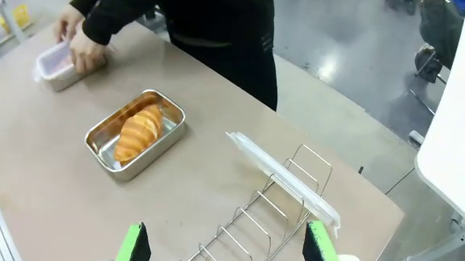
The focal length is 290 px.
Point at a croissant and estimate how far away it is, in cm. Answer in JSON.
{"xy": [140, 132], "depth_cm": 56.5}
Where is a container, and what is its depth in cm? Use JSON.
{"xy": [103, 137], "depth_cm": 58.4}
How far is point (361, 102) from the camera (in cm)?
179.2
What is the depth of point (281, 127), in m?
0.595
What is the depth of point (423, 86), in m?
1.845
